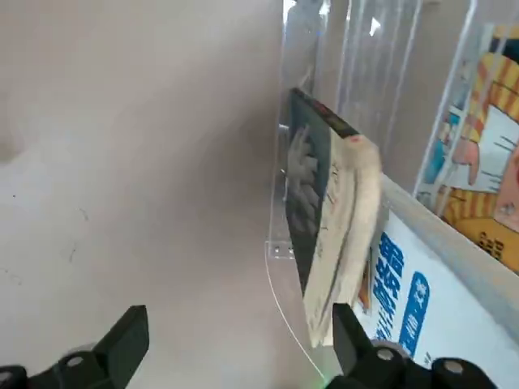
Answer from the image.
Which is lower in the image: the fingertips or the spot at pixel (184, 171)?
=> the fingertips
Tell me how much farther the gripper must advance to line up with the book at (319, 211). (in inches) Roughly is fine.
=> 4
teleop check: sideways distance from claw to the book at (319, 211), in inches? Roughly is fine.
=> right 2
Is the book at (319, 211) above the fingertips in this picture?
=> yes
